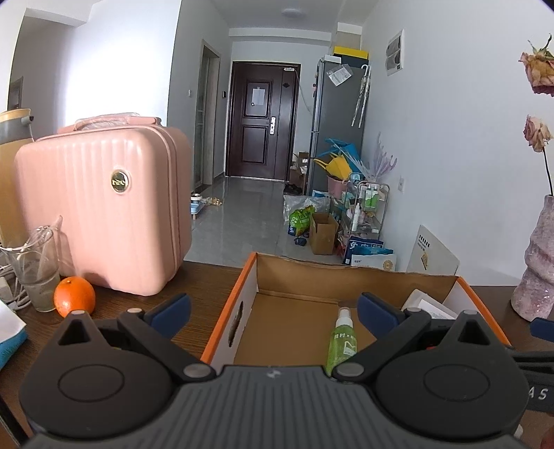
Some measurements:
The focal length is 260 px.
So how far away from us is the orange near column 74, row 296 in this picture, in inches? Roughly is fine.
10 inches
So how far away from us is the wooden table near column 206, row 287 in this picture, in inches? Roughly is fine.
15 inches
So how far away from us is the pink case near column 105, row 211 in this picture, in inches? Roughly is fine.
11 inches
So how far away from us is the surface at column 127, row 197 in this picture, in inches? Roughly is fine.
10 inches
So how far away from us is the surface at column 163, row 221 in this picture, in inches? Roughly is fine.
12 inches
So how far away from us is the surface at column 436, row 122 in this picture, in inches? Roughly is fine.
44 inches
